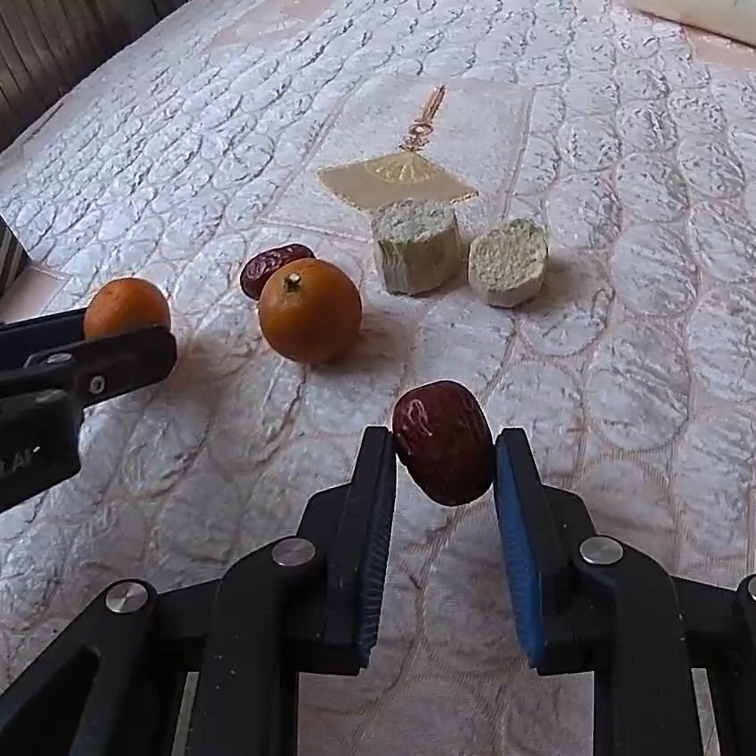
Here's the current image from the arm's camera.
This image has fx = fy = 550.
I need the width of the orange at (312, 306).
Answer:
about 0.032 metres
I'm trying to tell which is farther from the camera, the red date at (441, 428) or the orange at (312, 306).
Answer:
the orange
